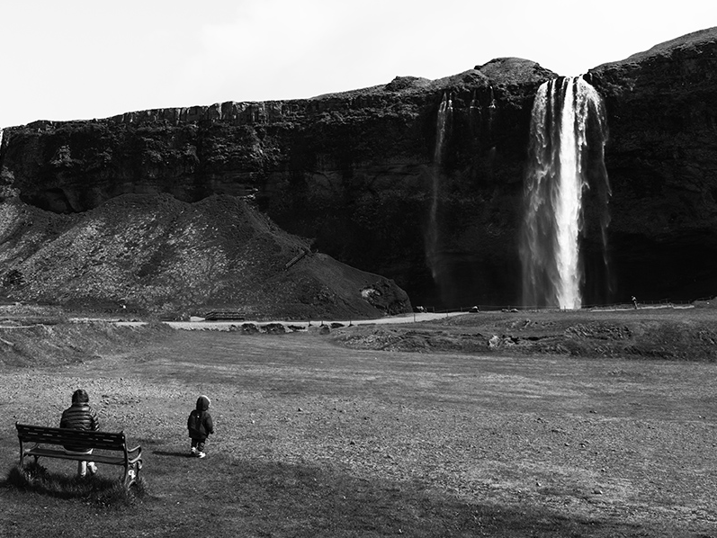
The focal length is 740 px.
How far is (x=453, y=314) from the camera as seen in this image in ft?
187

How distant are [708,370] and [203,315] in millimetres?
39581

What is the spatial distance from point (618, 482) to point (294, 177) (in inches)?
2638

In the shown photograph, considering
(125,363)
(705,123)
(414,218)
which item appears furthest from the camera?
(414,218)

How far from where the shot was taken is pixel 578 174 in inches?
2510

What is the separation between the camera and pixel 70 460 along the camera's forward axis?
39.1 feet

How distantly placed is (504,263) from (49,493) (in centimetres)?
6251

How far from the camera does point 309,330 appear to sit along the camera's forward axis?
4759cm

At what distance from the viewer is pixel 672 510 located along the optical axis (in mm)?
10338

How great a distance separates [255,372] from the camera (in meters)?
26.2

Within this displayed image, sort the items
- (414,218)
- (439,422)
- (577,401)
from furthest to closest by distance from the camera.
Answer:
(414,218) > (577,401) > (439,422)

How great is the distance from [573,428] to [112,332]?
996 inches

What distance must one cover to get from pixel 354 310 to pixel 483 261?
60.7 ft

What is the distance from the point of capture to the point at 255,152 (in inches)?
3055

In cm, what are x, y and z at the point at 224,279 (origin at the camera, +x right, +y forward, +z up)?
(-1147, 6356, -88)

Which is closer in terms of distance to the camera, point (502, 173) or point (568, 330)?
point (568, 330)

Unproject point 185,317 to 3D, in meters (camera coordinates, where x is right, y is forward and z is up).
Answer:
(-13.04, 56.21, -3.63)

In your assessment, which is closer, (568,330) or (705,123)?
(568,330)

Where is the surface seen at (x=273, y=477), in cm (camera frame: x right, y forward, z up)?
(-135, 1188, -333)

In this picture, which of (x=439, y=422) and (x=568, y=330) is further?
(x=568, y=330)

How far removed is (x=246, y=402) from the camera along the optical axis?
19213 mm

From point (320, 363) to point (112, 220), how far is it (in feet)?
171

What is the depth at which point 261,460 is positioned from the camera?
1303 cm
